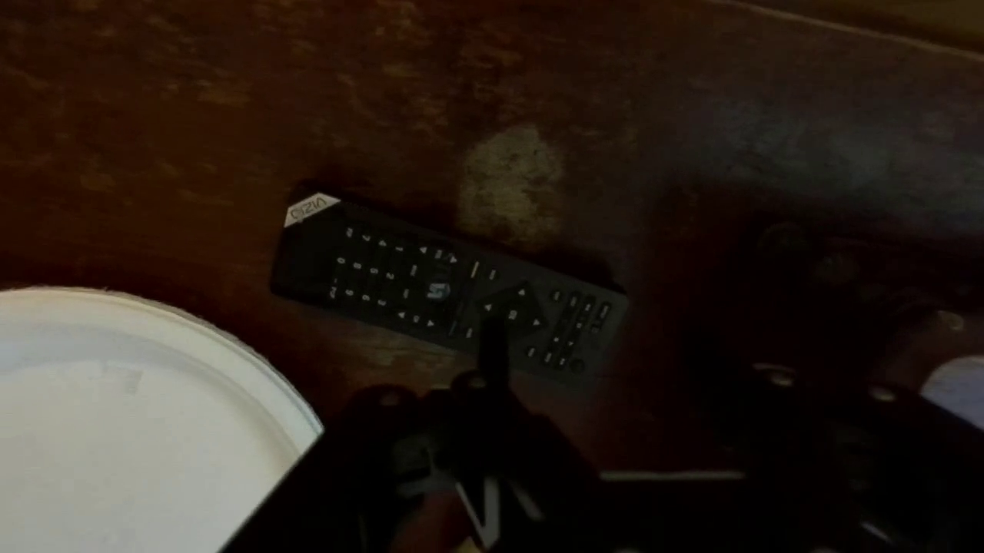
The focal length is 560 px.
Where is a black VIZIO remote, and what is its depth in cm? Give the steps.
Pixel: (367, 266)
Edges: (281, 237), (610, 342)
Apparent span = √((610 − 281)² + (342 − 237)²) = 345 px
Real span ≈ 16.2 cm
Depth = focal length × real span ÷ apparent span = 560 × 16.2 ÷ 345 = 26.3 cm
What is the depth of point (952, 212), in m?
0.28
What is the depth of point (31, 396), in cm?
28.1
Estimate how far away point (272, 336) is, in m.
0.30
